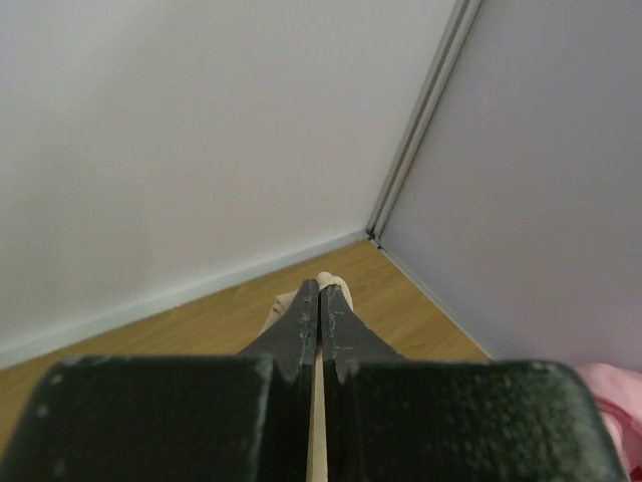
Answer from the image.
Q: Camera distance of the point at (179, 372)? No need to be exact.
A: roughly 3 cm
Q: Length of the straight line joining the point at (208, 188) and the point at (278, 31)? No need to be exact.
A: roughly 20 cm
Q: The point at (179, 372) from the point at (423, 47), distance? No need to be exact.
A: roughly 63 cm
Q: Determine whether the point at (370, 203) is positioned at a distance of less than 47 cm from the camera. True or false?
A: false
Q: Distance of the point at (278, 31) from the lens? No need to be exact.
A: roughly 42 cm
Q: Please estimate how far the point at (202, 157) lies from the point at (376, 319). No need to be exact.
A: roughly 37 cm
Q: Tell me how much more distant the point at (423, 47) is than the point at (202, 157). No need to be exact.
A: roughly 11 cm
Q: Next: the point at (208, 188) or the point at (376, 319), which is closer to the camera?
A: the point at (208, 188)
